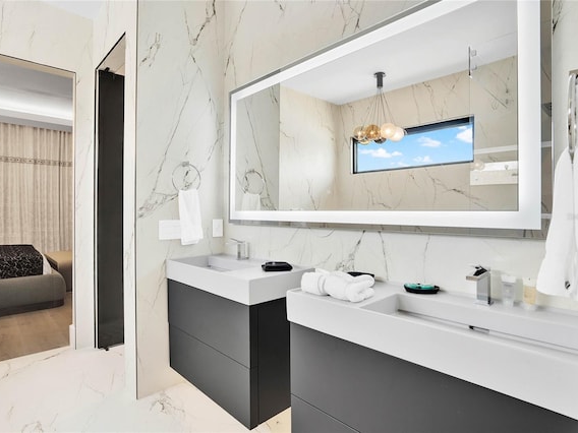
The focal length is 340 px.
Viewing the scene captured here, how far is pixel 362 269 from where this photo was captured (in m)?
1.63

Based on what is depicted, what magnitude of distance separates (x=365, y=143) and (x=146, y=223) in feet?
4.56

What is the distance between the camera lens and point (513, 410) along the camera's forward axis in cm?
87

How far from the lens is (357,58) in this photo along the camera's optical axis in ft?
5.32

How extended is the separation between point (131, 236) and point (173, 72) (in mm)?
1090

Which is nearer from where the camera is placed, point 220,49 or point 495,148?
point 495,148

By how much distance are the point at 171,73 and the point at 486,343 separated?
220cm

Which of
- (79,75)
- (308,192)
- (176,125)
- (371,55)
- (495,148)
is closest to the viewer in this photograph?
(495,148)

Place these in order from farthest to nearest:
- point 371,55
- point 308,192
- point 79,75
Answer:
point 79,75 > point 308,192 > point 371,55

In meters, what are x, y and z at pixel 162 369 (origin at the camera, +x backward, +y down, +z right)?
(-2.16, 0.99, -0.82)

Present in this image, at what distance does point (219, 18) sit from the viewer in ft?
7.97

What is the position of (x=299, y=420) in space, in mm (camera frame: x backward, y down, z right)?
(-1388, 832, 42)

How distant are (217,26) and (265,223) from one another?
148 cm

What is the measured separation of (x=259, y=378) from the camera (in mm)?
1618

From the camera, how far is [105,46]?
2617 millimetres

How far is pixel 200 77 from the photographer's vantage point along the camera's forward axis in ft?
7.63

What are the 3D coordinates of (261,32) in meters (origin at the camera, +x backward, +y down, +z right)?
(-2.16, -1.18, -0.18)

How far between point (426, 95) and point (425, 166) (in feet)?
0.96

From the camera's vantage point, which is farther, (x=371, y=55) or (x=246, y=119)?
(x=246, y=119)

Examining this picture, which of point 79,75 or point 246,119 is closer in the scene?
point 246,119

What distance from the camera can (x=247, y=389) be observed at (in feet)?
5.23

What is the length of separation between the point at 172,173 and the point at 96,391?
4.88 feet

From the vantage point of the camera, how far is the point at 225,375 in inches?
68.0
